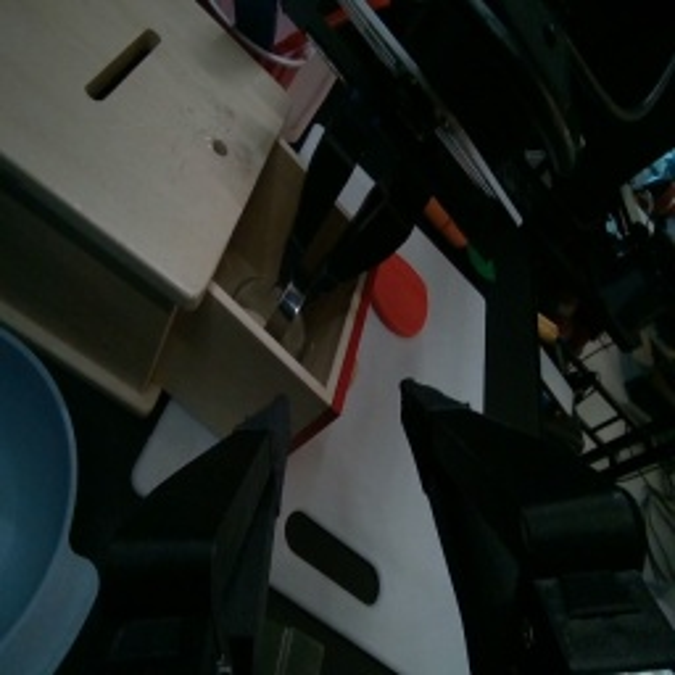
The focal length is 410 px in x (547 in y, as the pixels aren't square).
### Okay, point x=586, y=520 versus point x=602, y=264: which one's closer to the camera?
point x=586, y=520

### What's the z-distance of point x=541, y=631 from the camera?
0.069 m

### From where the camera is, is point x=460, y=415 the more distant one compared to point x=309, y=420? Reply YES or NO.
NO

### Determine the distance from point x=602, y=264 to point x=541, y=631.
0.682 m

### how far away is point x=164, y=510 from the camera in this shot
0.079 m

### Is point x=349, y=304 in excess of 0.4 m from the lens? Reply YES or NO.
NO

### What's the length of the vector from point x=309, y=420 to point x=349, y=304?
0.062 m

### Point x=586, y=520 is how far from point x=164, y=510?
0.078 m

